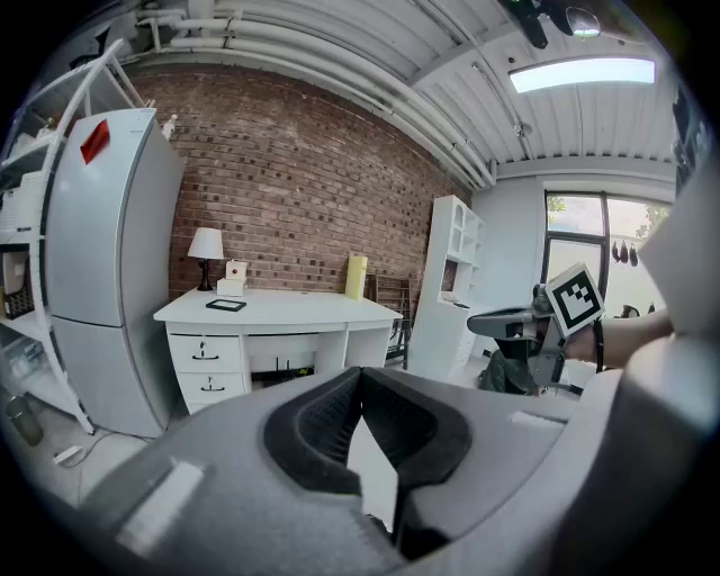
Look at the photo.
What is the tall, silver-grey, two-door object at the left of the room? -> It is a refrigerator.
Depth to pixel [431, 240], please. Report lengths in centimeters. Number only. -> 182.1
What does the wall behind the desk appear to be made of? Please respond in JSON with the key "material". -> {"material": "brick"}
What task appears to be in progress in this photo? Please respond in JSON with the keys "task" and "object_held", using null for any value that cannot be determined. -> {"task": null, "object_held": null}
For pixel [360, 243] and pixel [242, 293], whose distance to the camera is larger? -> pixel [360, 243]
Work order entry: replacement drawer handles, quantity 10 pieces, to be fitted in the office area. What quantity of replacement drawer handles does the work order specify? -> 10 pieces
